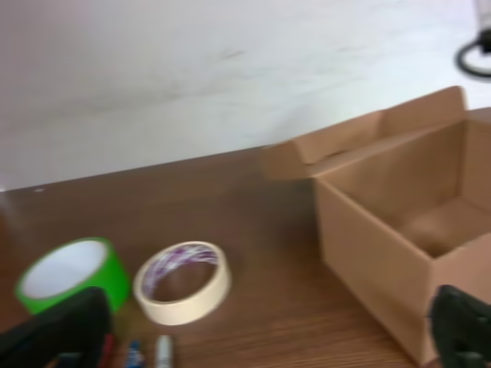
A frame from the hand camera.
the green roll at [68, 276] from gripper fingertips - 13.6 in
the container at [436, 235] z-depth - 13.7 in
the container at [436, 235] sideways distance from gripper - 6.7 in to the right
